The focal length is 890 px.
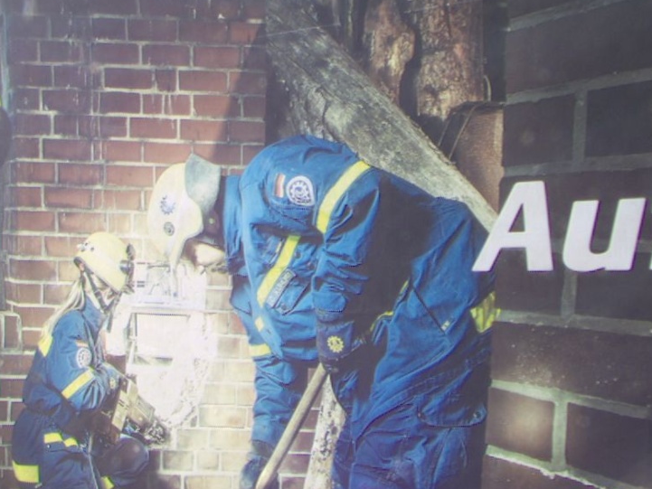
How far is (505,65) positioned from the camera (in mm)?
1575

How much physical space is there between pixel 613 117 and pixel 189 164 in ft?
2.95

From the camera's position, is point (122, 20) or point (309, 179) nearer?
point (309, 179)

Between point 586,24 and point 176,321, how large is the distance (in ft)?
3.37

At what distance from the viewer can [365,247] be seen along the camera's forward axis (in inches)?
67.1

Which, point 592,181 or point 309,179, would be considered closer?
point 592,181

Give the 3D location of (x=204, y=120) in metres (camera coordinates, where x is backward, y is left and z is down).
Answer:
(-1.98, 0.28, -0.27)

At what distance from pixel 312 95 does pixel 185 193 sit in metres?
0.37

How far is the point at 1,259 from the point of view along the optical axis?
2198 mm

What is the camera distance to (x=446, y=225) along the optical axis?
164 cm

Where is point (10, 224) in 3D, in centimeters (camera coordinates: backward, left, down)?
(-218, 81, -5)

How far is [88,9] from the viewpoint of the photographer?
208 centimetres

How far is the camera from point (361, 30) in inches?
71.2

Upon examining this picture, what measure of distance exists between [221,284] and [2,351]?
669 millimetres

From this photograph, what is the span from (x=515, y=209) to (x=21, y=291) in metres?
1.25

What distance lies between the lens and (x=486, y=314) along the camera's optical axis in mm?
1620

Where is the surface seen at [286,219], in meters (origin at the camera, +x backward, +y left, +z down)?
(-1.86, 0.09, -0.05)

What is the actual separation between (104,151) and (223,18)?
43cm

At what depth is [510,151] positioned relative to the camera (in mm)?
1594

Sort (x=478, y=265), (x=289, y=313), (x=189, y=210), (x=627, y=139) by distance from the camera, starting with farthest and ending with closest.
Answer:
1. (x=189, y=210)
2. (x=289, y=313)
3. (x=478, y=265)
4. (x=627, y=139)

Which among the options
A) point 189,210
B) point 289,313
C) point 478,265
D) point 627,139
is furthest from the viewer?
point 189,210

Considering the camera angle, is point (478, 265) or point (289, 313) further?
point (289, 313)

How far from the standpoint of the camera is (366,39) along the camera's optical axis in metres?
1.67
